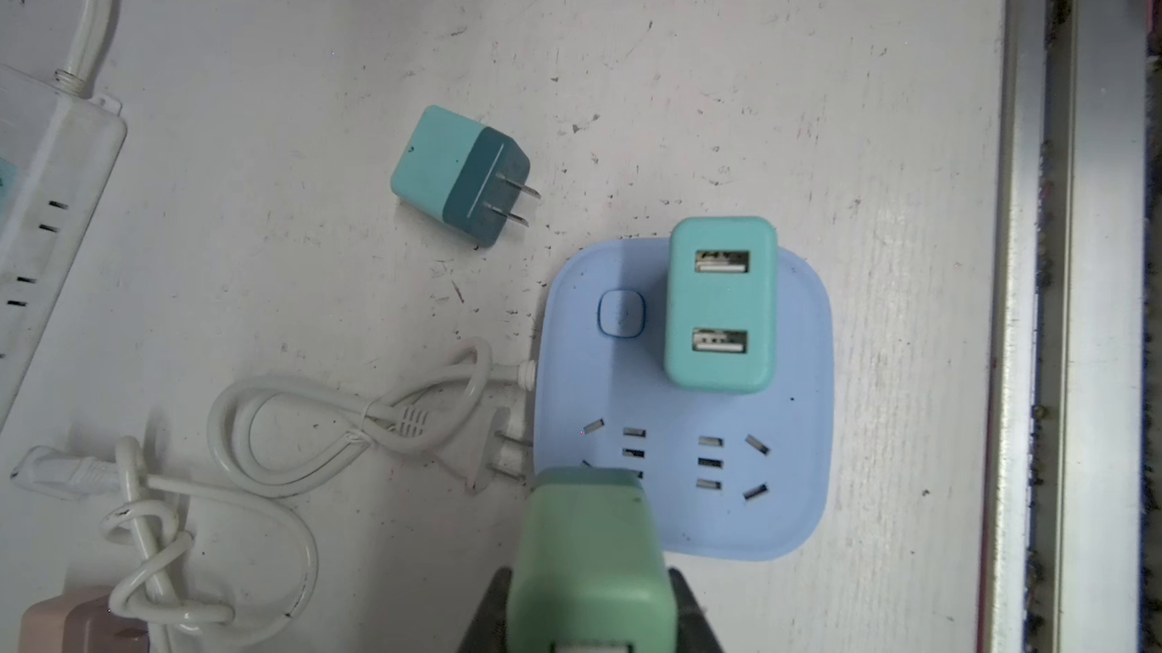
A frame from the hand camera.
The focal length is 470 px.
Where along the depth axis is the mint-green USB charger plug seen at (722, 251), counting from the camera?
4.5 inches.
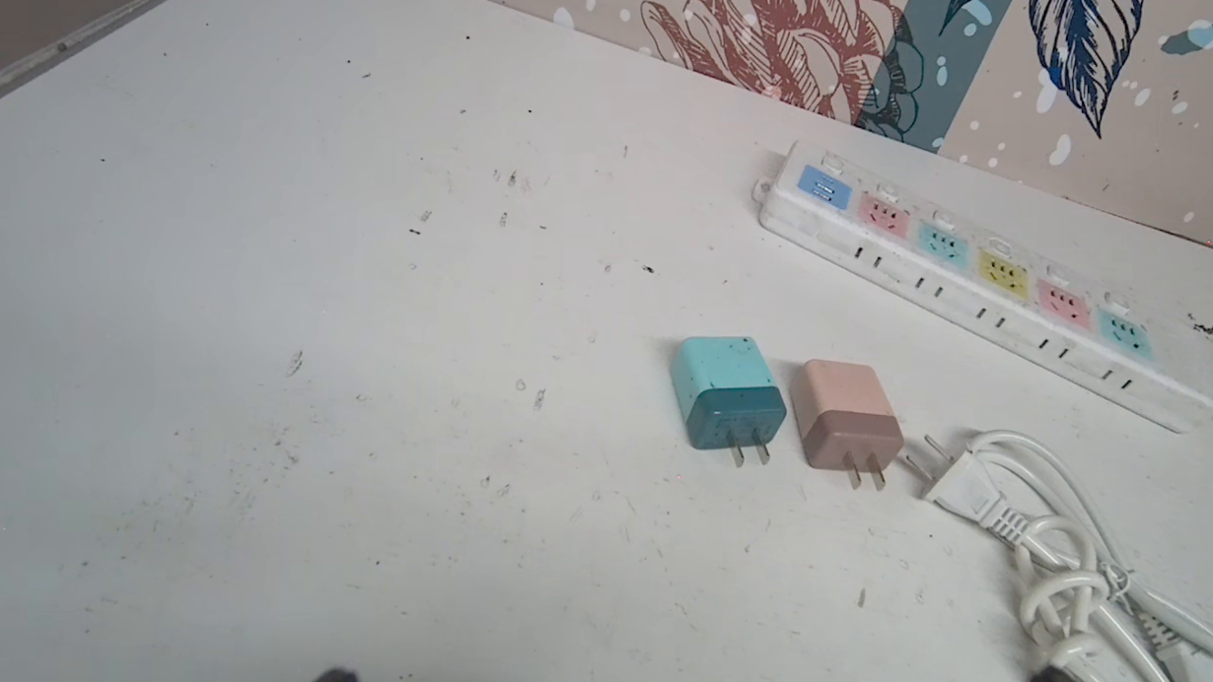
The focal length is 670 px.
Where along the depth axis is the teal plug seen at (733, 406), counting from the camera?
11.4 inches.
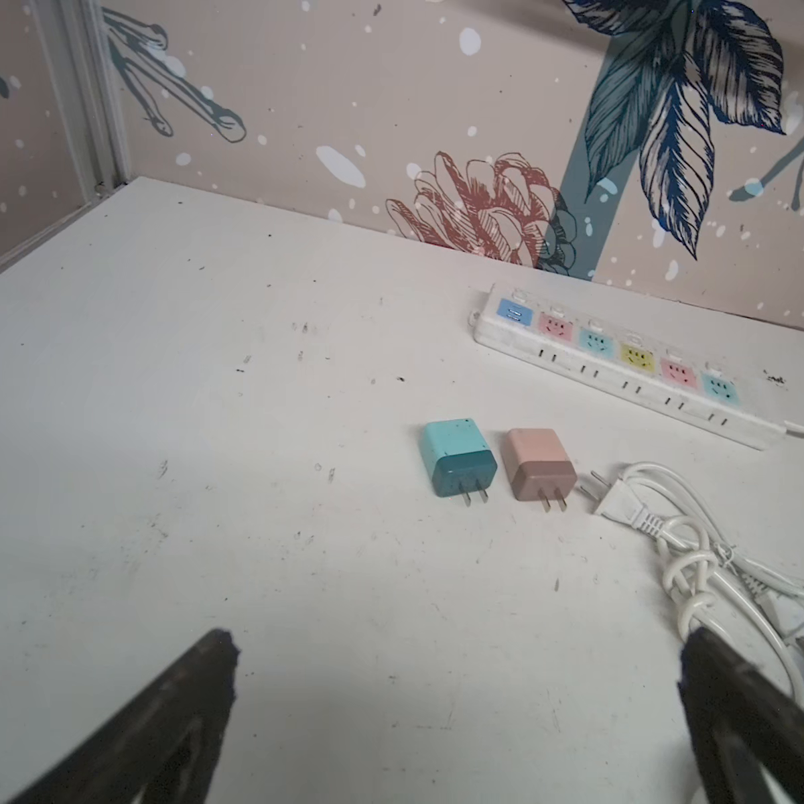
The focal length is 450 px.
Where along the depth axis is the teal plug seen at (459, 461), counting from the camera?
11.8 inches.
